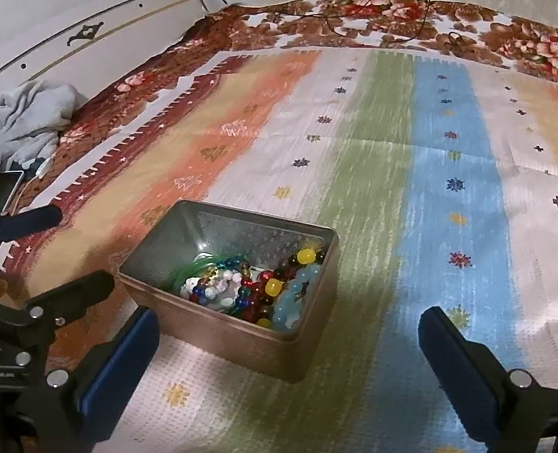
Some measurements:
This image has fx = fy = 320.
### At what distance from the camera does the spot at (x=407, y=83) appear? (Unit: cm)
53.2 centimeters

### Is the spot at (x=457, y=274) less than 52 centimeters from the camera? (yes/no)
Yes

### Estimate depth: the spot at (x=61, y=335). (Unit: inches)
10.5 inches

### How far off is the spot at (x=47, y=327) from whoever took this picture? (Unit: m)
0.111 meters

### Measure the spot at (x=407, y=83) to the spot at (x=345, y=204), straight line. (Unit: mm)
358 millimeters

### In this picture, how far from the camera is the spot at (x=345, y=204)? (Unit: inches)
13.3 inches

